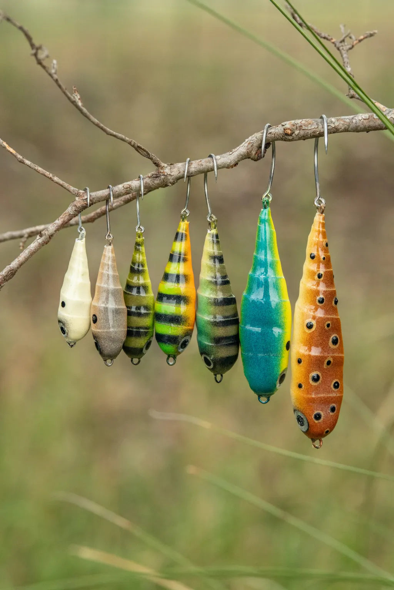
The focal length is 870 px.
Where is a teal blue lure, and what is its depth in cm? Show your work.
Pixel: (266, 314)
Edge pixels: (264, 403), (266, 201)
Span in pixels = √((266 - 264)² + (403 - 201)²) = 202 px
True span ≈ 7.6 cm
Depth = focal length × true span / span in pixels = 870 × 7.6 / 202 = 32.7 cm
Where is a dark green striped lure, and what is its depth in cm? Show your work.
Pixel: (215, 302)
Edge pixels: (209, 154), (218, 382)
Span in pixels = √((218 - 209)² + (382 - 154)²) = 228 px
True span ≈ 8.7 cm
Depth = focal length × true span / span in pixels = 870 × 8.7 / 228 = 33.2 cm
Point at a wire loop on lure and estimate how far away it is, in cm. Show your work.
Pixel: (319, 198)
Edge pixels: (318, 211), (323, 114)
Span in pixels = √((323 - 318)² + (211 - 114)²) = 97 px
True span ≈ 3.6 cm
Depth = focal length × true span / span in pixels = 870 × 3.6 / 97 = 32.3 cm
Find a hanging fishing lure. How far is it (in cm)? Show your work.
Pixel: (316, 332)
Edge pixels: (316, 448), (324, 115)
Span in pixels = √((324 - 316)² + (448 - 115)²) = 333 px
True span ≈ 12.4 cm
Depth = focal length × true span / span in pixels = 870 × 12.4 / 333 = 32.4 cm
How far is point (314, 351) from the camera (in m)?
0.32
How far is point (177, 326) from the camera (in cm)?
33.7
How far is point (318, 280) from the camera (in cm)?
32.2
